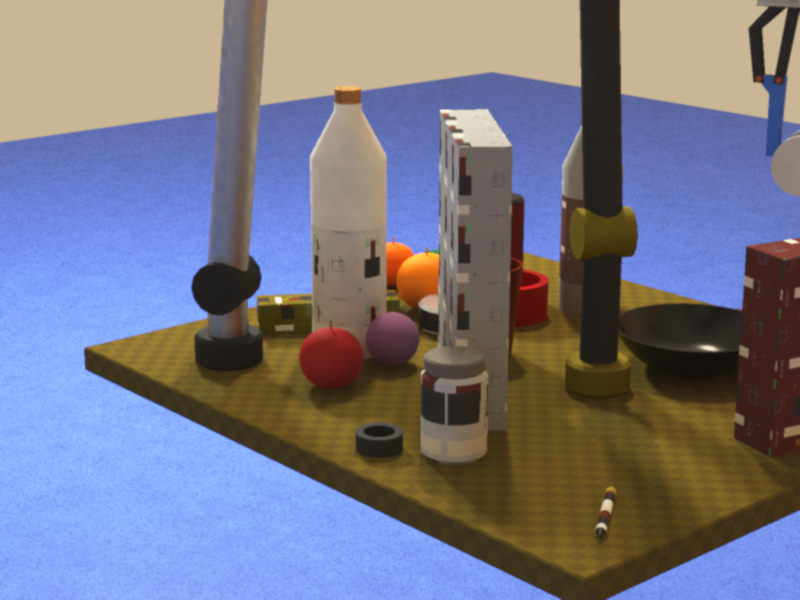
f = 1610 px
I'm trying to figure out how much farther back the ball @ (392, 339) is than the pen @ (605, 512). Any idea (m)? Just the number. 0.37
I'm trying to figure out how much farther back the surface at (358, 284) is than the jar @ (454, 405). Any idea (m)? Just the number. 0.30
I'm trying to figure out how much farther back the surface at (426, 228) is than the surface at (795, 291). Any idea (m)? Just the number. 3.54
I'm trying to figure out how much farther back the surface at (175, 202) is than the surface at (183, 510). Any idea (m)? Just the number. 2.38
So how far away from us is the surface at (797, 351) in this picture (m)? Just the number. 1.58
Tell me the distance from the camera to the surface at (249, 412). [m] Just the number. 1.72
